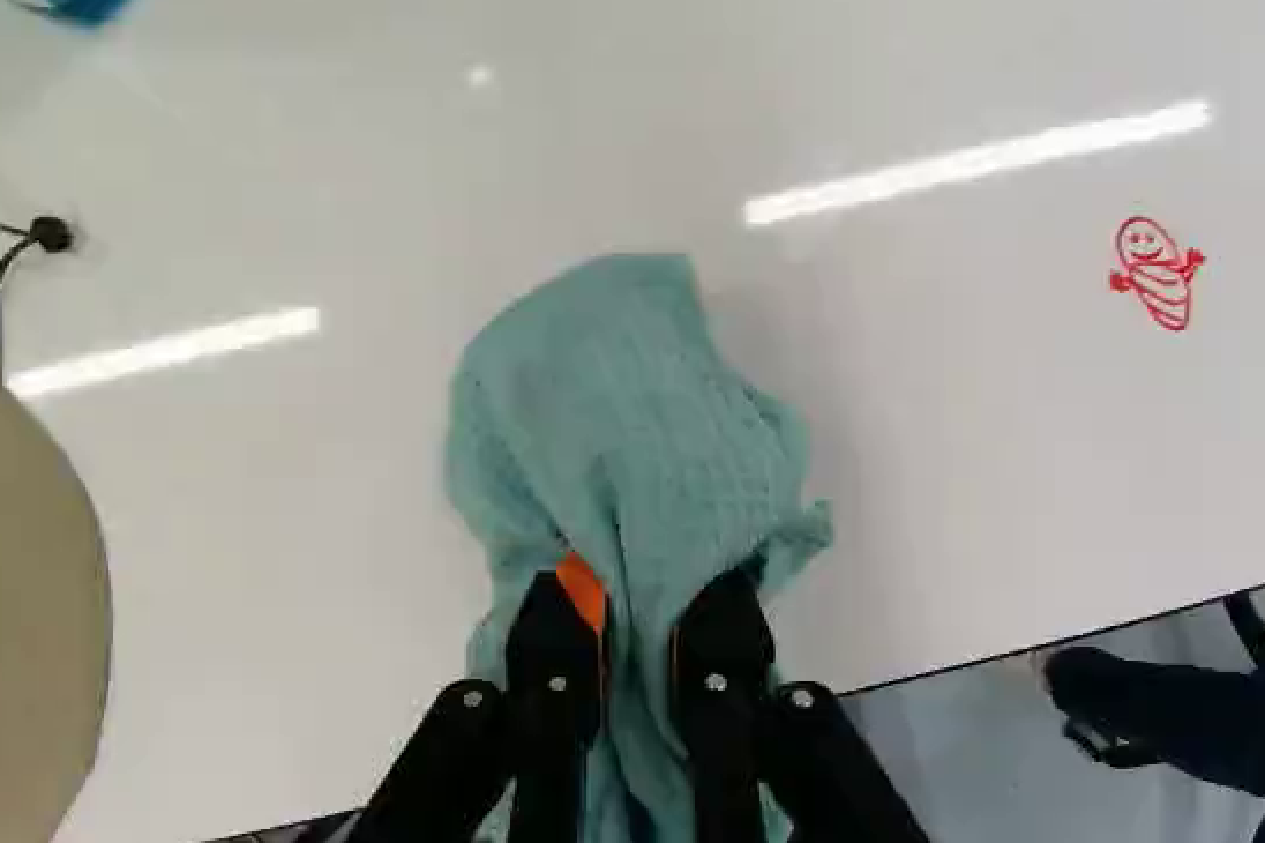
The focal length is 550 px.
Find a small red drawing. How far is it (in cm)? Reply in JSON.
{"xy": [1157, 273], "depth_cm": 26.7}
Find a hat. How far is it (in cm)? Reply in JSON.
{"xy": [3, 770], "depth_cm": 27.0}
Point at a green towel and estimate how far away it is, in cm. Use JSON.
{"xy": [608, 439], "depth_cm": 14.2}
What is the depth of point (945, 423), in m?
0.269
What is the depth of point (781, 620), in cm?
26.8
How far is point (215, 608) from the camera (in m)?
0.279
